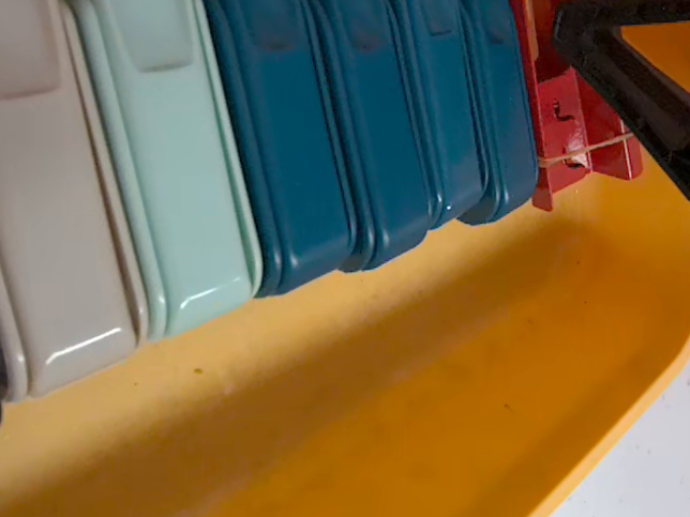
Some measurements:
Is the spot at pixel (x=12, y=516) more remote from the camera than the spot at pixel (x=528, y=126)? (Y/N)
N
How much farther from the camera is the spot at pixel (x=643, y=246) than the spot at pixel (x=131, y=150)? Report lengths in centimetres. Roughly is fine.
13 cm
In this picture, how far from the camera is the spot at pixel (x=126, y=39)? Report lengths in centimetres. Roughly is fine.
17 cm
So is the spot at pixel (x=19, y=226) further from the camera than 33 cm, would you say? (Y/N)
N
Distance of the spot at pixel (x=230, y=321) from the lens? Report lengths in centimetres. Roughly is fine.
23 cm
How far apart are the spot at pixel (x=19, y=226) and the spot at pixel (x=126, y=39) in real space, point to point? Report lengths in centimetres. Roughly is fine.
4 cm
Tell me how far it is between the spot at pixel (x=528, y=126) and the spot at pixel (x=230, y=321). Report lengths in centimetres. Roughly is fine.
11 cm
